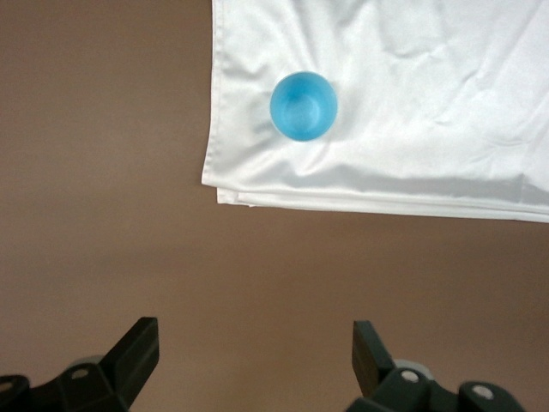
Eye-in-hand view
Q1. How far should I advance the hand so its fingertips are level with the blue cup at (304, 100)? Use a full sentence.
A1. The blue cup at (304, 100) lies ahead of the gripper tips, along the gripper axis, by 0.234 meters.

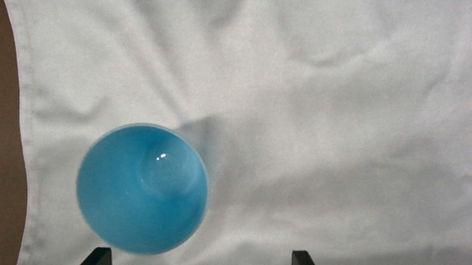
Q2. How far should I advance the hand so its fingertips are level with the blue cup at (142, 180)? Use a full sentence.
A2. The blue cup at (142, 180) lies ahead of the gripper tips, along the gripper axis, by 0.090 meters.

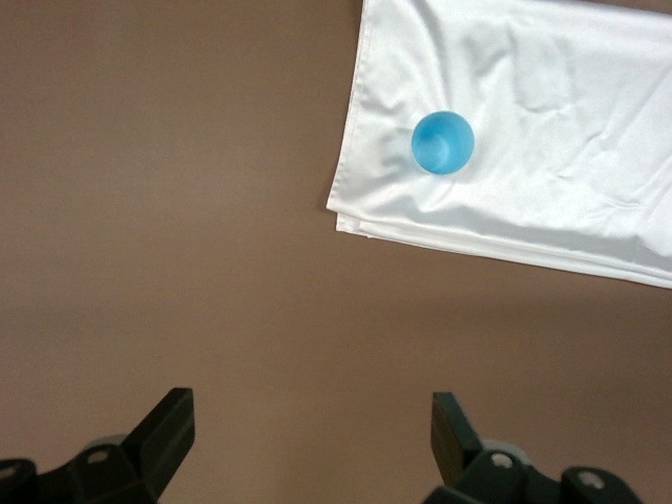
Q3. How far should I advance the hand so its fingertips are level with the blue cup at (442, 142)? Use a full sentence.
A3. The blue cup at (442, 142) lies ahead of the gripper tips, along the gripper axis, by 0.339 meters.

